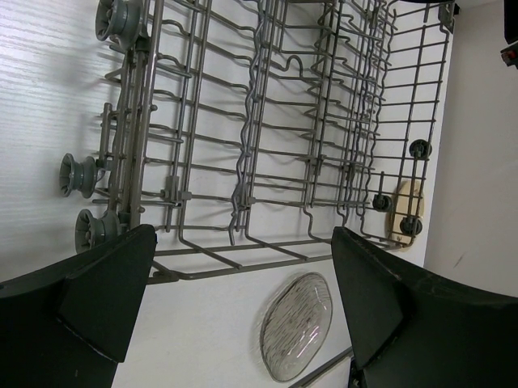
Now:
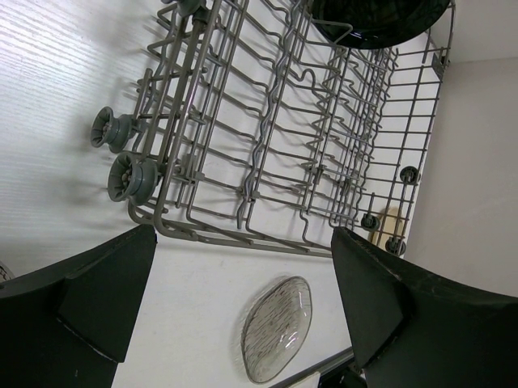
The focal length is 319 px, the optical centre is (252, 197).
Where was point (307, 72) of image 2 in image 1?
[292, 59]
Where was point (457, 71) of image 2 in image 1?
[469, 18]
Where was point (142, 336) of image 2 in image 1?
[156, 359]
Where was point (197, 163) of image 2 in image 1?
[181, 183]
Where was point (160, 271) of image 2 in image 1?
[163, 295]
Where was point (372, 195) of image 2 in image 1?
[382, 174]
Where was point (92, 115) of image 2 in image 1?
[59, 160]
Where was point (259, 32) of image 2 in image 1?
[230, 29]
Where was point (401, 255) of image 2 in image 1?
[416, 236]
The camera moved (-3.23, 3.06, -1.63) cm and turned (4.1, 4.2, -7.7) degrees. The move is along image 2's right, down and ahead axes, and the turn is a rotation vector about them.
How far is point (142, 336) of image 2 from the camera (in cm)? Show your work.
In image 1: (156, 359)
Lens distortion: small
Corrected for the turn = (156, 359) rotated by (-4.1, -4.2, 7.7) degrees = (101, 377)
Shift in x = 101 - 142 = -41 px
Pixels from centre = 101 - 252 = -151 px
Depth = (focal length * move right - pixels from centre * move ahead) / shift = (319 * (-3.23) - (-151) * (-1.63)) / (-41) = (-1030.37 - 246.13) / (-41) = -1276.5 / (-41) = 31.1 cm
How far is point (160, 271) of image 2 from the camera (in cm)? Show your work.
In image 1: (163, 295)
Lens distortion: small
Corrected for the turn = (163, 295) rotated by (-4.1, -4.2, 7.7) degrees = (120, 308)
Shift in x = 120 - 160 = -40 px
Pixels from centre = 120 - 252 = -132 px
Depth = (focal length * move right - pixels from centre * move ahead) / shift = (319 * (-3.23) - (-132) * (-1.63)) / (-40) = (-1030.37 - 215.16) / (-40) = -1245.53 / (-40) = 31.1 cm
